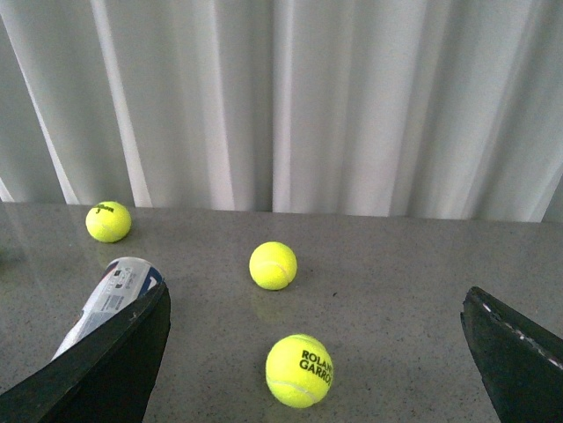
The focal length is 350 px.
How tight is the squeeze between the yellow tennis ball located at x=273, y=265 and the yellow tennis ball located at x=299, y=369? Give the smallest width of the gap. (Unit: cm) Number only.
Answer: 12.5
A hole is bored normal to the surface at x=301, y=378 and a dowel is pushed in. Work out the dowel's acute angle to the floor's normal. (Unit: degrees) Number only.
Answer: 52
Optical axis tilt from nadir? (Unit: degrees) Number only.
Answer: 60
